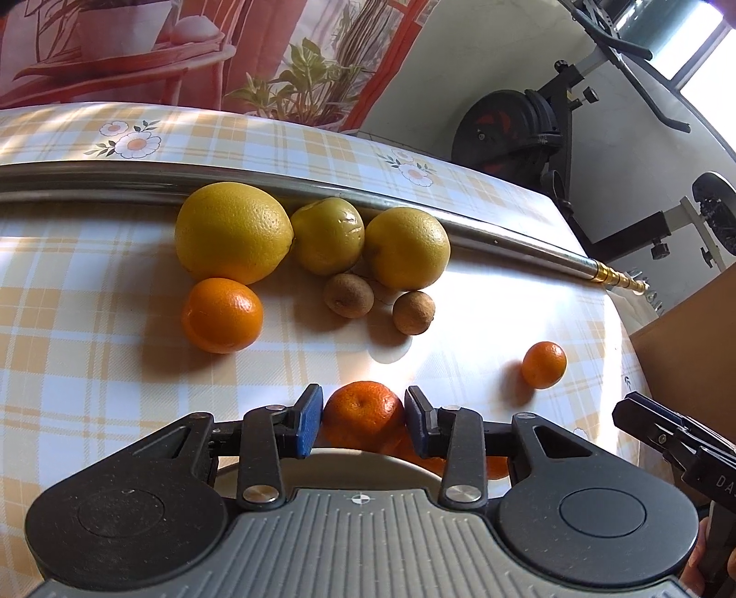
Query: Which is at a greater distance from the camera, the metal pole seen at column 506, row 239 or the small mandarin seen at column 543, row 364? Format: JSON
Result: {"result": "metal pole"}
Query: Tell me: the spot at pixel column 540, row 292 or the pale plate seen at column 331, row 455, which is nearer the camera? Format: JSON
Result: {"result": "pale plate seen at column 331, row 455"}
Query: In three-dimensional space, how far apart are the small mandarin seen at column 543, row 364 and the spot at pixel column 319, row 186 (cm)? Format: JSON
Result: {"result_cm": 20.3}
